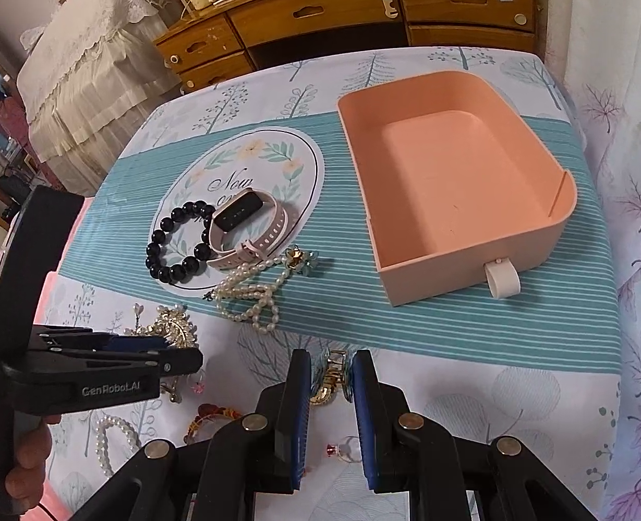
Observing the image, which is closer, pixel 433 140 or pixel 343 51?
pixel 433 140

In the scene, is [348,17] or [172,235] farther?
[348,17]

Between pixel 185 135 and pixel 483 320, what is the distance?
438mm

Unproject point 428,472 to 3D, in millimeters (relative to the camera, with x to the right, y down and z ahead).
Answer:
(23, 44, 53)

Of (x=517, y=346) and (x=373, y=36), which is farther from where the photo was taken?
(x=373, y=36)

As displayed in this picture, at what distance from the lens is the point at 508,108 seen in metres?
0.190

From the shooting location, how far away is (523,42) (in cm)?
54.5

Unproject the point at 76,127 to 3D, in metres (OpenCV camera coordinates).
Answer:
(-1.248, -0.710, 1.176)

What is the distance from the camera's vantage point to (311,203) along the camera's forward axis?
0.848ft

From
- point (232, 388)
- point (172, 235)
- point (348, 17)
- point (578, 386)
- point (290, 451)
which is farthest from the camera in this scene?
point (348, 17)

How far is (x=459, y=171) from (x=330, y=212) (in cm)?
10.7

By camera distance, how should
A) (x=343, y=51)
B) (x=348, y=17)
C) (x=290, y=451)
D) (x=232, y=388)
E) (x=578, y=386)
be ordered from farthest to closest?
1. (x=343, y=51)
2. (x=348, y=17)
3. (x=232, y=388)
4. (x=578, y=386)
5. (x=290, y=451)

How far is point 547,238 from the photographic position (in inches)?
5.71

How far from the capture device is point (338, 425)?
0.556ft

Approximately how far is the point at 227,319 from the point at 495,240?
0.189 m

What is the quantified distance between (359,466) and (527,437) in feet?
0.324

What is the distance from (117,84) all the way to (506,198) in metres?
1.343

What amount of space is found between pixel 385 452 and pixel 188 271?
239 millimetres

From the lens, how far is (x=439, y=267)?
158 millimetres

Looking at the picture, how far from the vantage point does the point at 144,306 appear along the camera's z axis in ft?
0.890

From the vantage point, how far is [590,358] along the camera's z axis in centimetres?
13.3

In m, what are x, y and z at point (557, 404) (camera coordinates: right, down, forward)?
(0.135, 0.079, 0.130)

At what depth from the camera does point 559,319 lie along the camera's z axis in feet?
0.501
